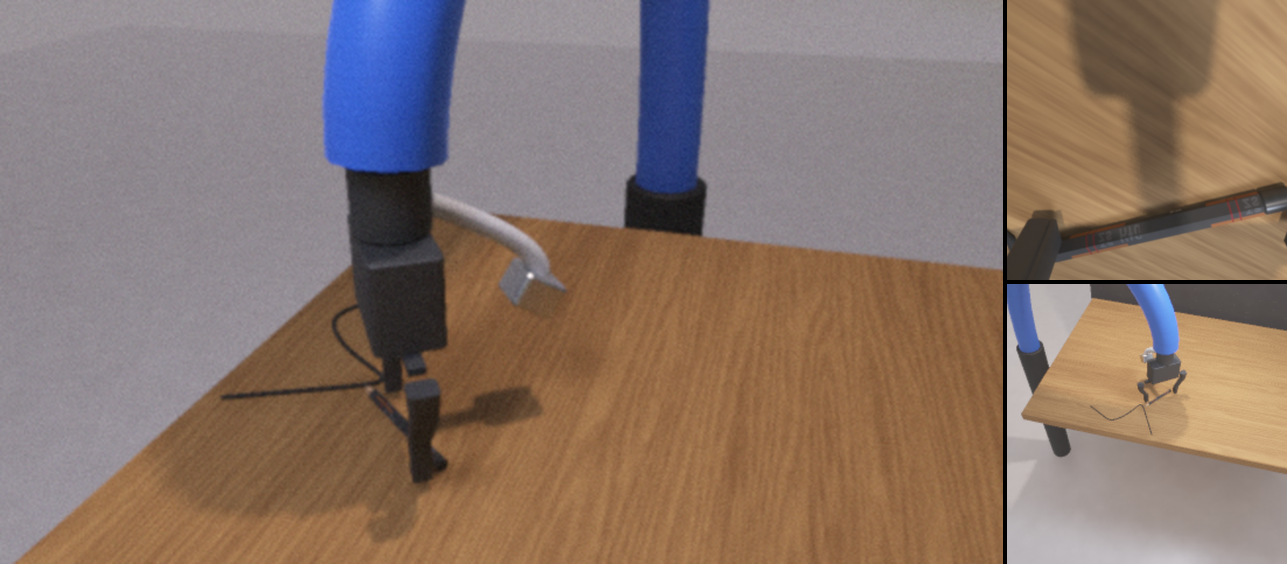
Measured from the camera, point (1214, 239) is 5 inches away.
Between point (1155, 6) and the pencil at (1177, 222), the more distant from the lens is the pencil at (1177, 222).
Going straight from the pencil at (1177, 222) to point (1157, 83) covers 2 inches.
